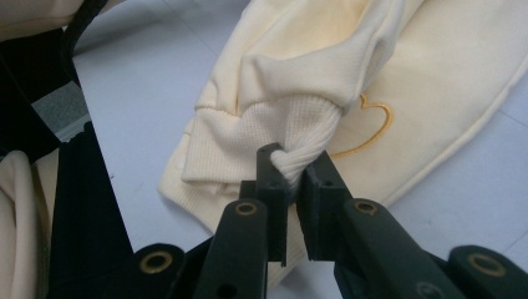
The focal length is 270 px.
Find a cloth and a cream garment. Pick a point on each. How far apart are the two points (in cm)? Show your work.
Cloth: at (446, 91), depth ≈ 14.9 cm
Cream garment: at (28, 182), depth ≈ 27.4 cm
Gap across the image ≈ 34.8 cm
Depth gap = 27.4 - 14.9 = 12.5 cm
Straight-line distance = sqrt(gap across the image^2 + depth gap^2) = sqrt(34.8^2 + 12.5^2) = 37.0 cm
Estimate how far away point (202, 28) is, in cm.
24.7
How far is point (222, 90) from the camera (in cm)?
13.9
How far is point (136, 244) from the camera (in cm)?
15.0
